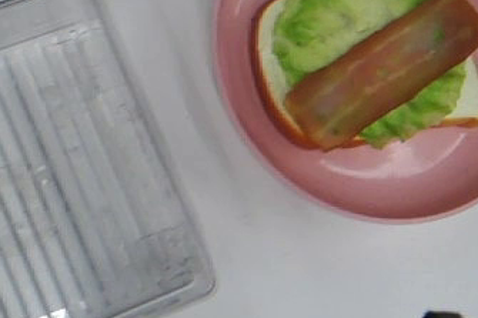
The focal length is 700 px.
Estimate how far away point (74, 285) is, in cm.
40.7
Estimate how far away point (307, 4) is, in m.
0.41
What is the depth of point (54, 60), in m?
0.42
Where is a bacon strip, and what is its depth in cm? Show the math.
Location: (338, 99)
Endpoints: (299, 127), (474, 9)
Apparent size = sqrt((474 - 299)**2 + (127 - 9)**2) = 211 px
Actual size ~ 12.3 cm
Distance = focal length * actual size / apparent size = 700 * 12.3 / 211 = 40.8 cm
